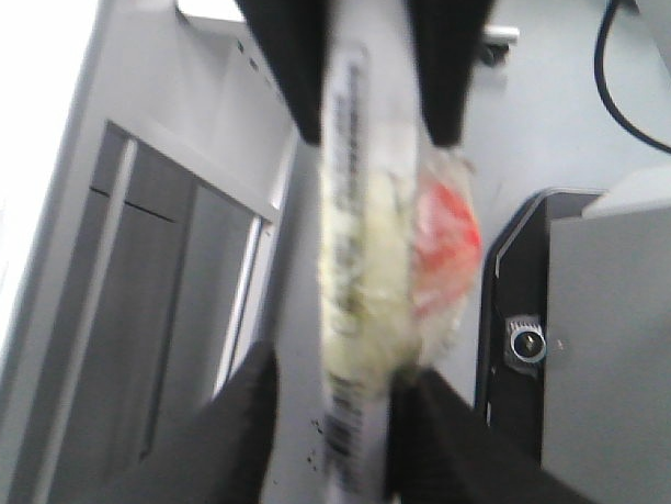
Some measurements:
If you stretched a string from the spot at pixel (482, 154) straight to the spot at pixel (401, 308), how long would it be? Tell me briefly.
Answer:
Around 1.023 m.
If you stretched a string from the spot at pixel (526, 186) straight to the spot at pixel (33, 241), how long would it be? Tell me briefly.
Answer:
Around 0.925 m.
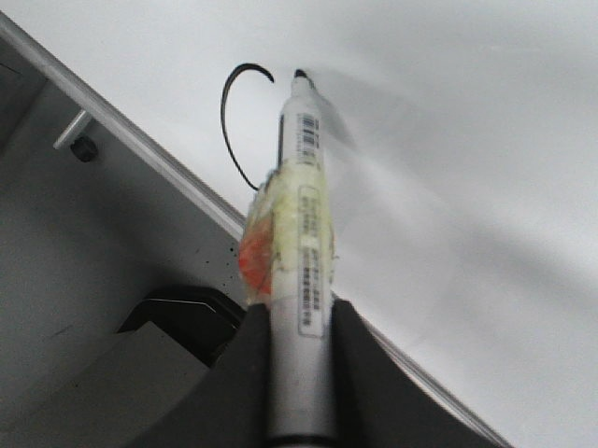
If you stretched a string from the spot at pixel (211, 187) straight to the spot at pixel (381, 228), how long would it be? Tell me briefly.
Answer:
Around 0.114 m.
If you stretched a string from the spot at pixel (153, 316) straight to the spot at pixel (534, 355), how long would it be? Tell me briefly.
Answer:
Around 0.941 m.
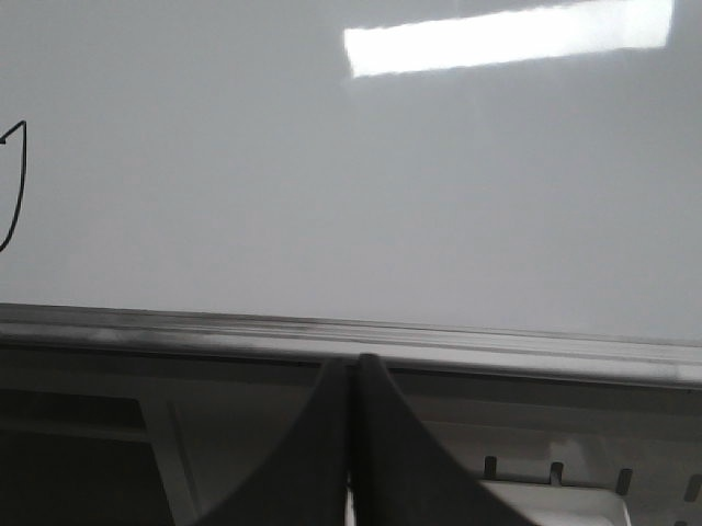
If you stretched a string from the spot at pixel (155, 424) straight to the spot at pixel (480, 125), how long would it be? Tell me briefly.
Answer:
Around 0.285 m.
If you stretched a string from the spot at pixel (631, 263) straight to the spot at pixel (296, 18), how long would it be? Tell me briefly.
Answer:
Around 0.213 m.
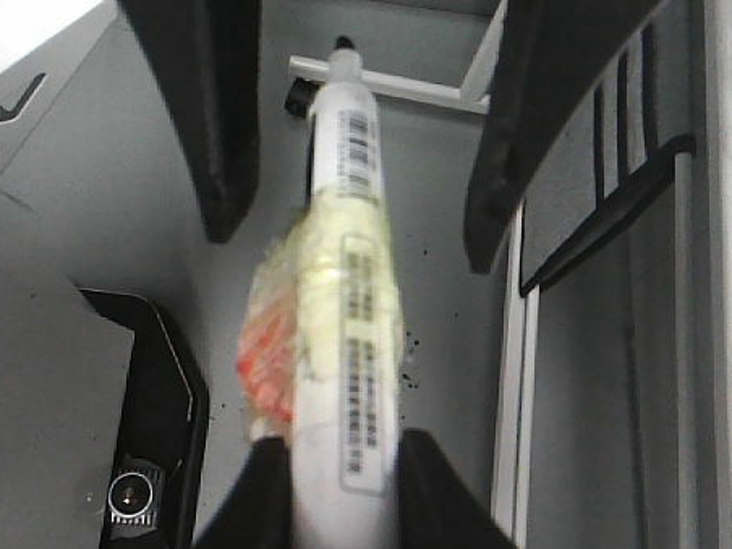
If you stretched a string from the spot at pixel (52, 353) straight to the spot at pixel (198, 438), how long would it be? Tell me briefly.
Answer:
Around 0.345 m.
If you stretched a string from the spot at pixel (5, 97) straight to the spot at pixel (138, 543), how long would it be? Tell me briefly.
Answer:
Around 0.579 m.
